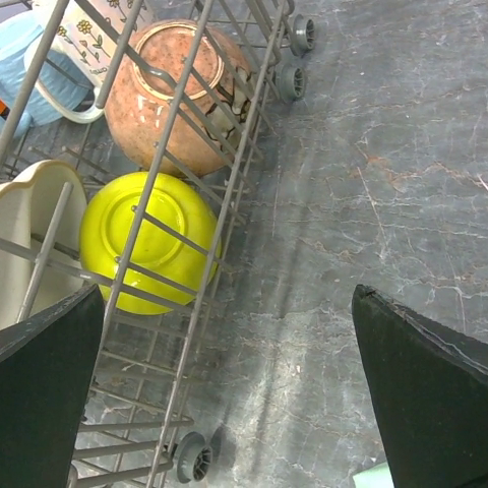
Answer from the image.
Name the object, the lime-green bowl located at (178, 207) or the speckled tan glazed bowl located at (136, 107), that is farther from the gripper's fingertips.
The speckled tan glazed bowl

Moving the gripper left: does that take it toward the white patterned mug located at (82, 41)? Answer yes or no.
Yes

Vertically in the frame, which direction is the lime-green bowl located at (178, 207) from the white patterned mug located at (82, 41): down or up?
Down

